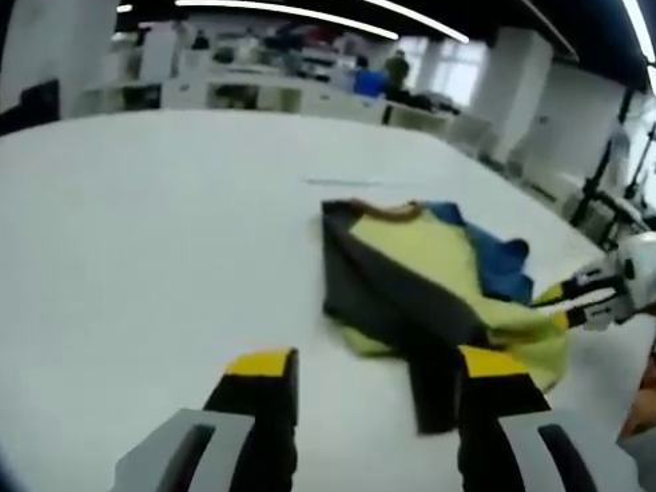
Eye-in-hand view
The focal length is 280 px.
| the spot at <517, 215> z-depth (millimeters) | 559 |
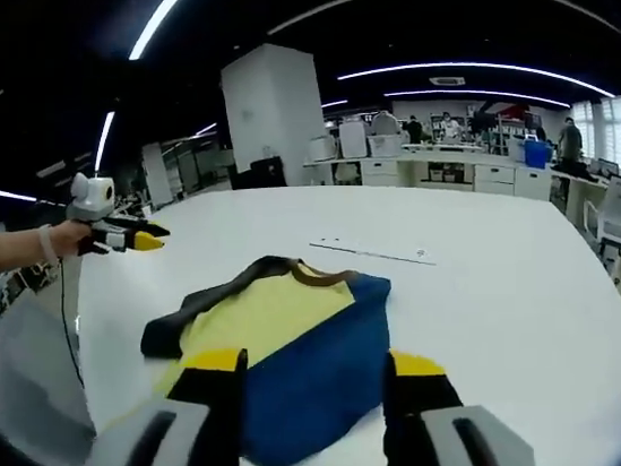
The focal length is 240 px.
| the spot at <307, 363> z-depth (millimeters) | 229 |
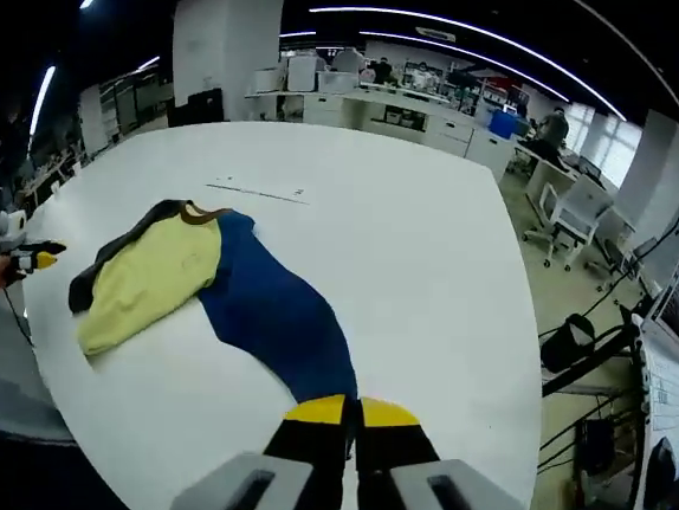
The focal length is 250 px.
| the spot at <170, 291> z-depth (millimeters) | 284 |
